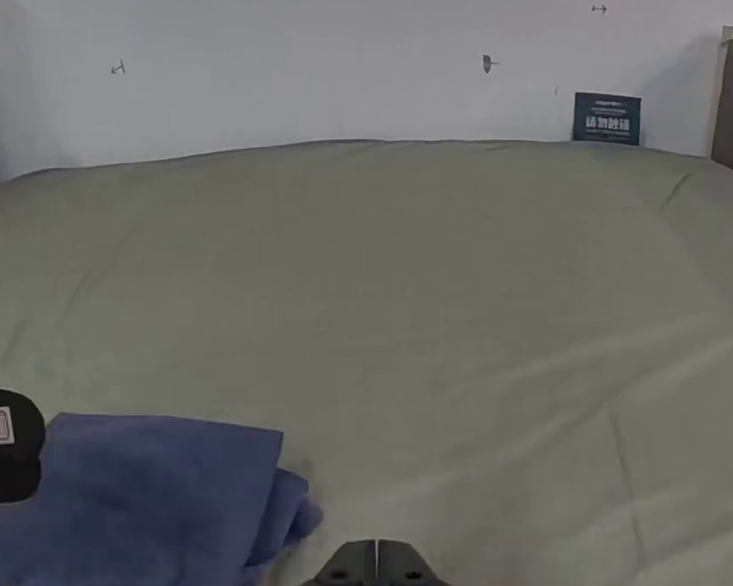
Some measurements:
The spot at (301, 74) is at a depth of 114 centimeters.
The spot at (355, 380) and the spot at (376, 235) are 29 centimeters apart.
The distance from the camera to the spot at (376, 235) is 67 centimeters.
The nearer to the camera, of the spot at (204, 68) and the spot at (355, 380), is the spot at (355, 380).
